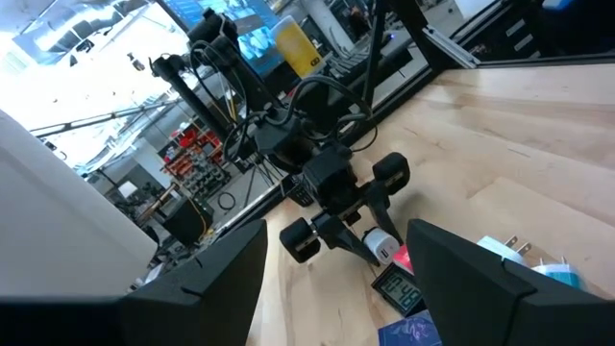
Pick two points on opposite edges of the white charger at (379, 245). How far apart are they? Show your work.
Real size ≈ 2.6 cm
Edge pixels: (373, 252), (390, 235)
Size in the image = √((390 − 373)² + (252 − 235)²) = 24 px
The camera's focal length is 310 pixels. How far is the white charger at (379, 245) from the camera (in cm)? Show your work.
Depth = focal length × real size / size in the image = 310 × 2.6 / 24 = 33.6 cm
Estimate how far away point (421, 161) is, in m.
0.473
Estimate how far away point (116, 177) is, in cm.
383.7
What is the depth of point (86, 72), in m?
3.487
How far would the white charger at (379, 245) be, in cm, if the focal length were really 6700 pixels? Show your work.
Depth = focal length × real size / size in the image = 6700 × 2.6 / 24 = 725.8 cm
